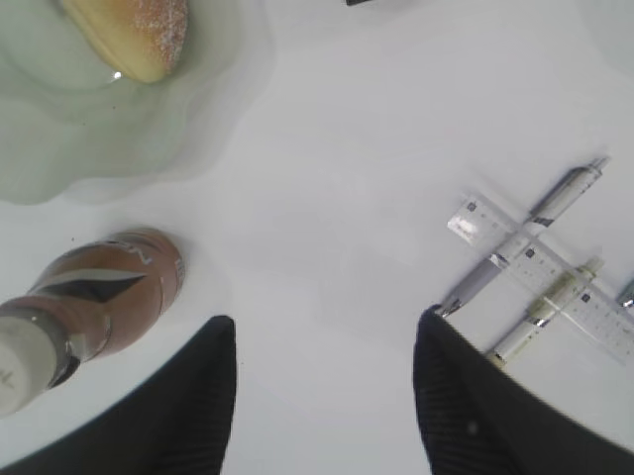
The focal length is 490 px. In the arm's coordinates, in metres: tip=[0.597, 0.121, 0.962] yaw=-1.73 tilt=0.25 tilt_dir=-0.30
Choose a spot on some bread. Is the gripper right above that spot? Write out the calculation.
Bread: at (134, 34)
Going straight down, the gripper lands at: (311, 234)
Gap right in the image ≈ -0.089 m
Gap up in the image ≈ 0.108 m
Image right, in the arm's axes = (cos(yaw), sin(yaw)) = (cos(-1.73), sin(-1.73)) = (-0.159, -0.987)
Image up, in the arm's axes = (-sin(yaw), cos(yaw)) = (0.987, -0.159)
Move = gap right × image right + gap up × image up = -0.089 × (-0.159, -0.987) + 0.108 × (0.987, -0.159) = (0.121, 0.071) m
Goal = tip + move = (0.597, 0.121) + (0.121, 0.071) = (0.718, 0.192) m
Length of the move = √(0.121² + 0.071²) = 0.140 m
Lined up (within 0.02 m)? 0.140 ≥ 0.02, so no
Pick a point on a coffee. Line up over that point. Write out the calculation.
Coffee: at (98, 308)
Going straight down, the gripper lands at: (311, 234)
Gap right in the image ≈ -0.092 m
Gap up in the image ≈ -0.017 m
Image right, in the arm's axes = (cos(yaw), sin(yaw)) = (cos(-1.73), sin(-1.73)) = (-0.159, -0.987)
Image up, in the arm's axes = (-sin(yaw), cos(yaw)) = (0.987, -0.159)
Move = gap right × image right + gap up × image up = -0.092 × (-0.159, -0.987) + (-0.017) × (0.987, -0.159) = (-0.002, 0.094) m
Goal = tip + move = (0.597, 0.121) + (-0.002, 0.094) = (0.595, 0.215) m
Length of the move = √((-0.002)² + 0.094²) = 0.094 m
Lined up before the move (within 0.02 m)? 0.094 ≥ 0.02, so no
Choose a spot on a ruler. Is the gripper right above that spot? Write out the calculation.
Ruler: at (556, 297)
Going straight down, the gripper lands at: (311, 234)
Gap right in the image ≈ 0.164 m
Gap up in the image ≈ -0.041 m
Image right, in the arm's axes = (cos(yaw), sin(yaw)) = (cos(-1.73), sin(-1.73)) = (-0.159, -0.987)
Image up, in the arm's axes = (-sin(yaw), cos(yaw)) = (0.987, -0.159)
Move = gap right × image right + gap up × image up = 0.164 × (-0.159, -0.987) + (-0.041) × (0.987, -0.159) = (-0.067, -0.155) m
Goal = tip + move = (0.597, 0.121) + (-0.067, -0.155) = (0.530, -0.034) m
Length of the move = √((-0.067)² + (-0.155)²) = 0.169 m
Lined up (within 0.02 m)? 0.169 ≥ 0.02, so no
